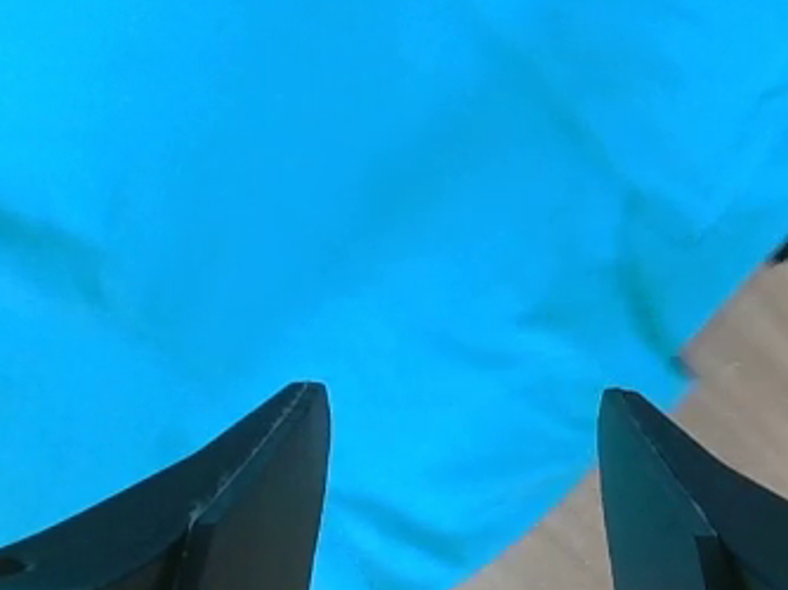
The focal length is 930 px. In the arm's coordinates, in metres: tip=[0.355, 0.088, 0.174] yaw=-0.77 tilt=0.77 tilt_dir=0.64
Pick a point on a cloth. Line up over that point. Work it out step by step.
Cloth: pixel (402, 69)
Going straight down, the gripper lands at: (390, 294)
Error right in the image ~ 0.005 m
Error up in the image ~ 0.076 m
Image right, in the arm's axes = (cos(yaw), sin(yaw)) = (cos(-0.77), sin(-0.77)) = (0.718, -0.696)
Image up, in the arm's axes = (-sin(yaw), cos(yaw)) = (0.696, 0.718)
Move = error right * image right + error up * image up = 0.005 * (0.718, -0.696) + 0.076 * (0.696, 0.718) = (0.056, 0.051) m
Goal = tip + move = (0.355, 0.088) + (0.056, 0.051) = (0.411, 0.139) m
Distance to move = sqrt(0.056**2 + 0.051**2) = 0.076 m
Lined up before the move (within 0.02 m)? 0.076 >= 0.02, so no
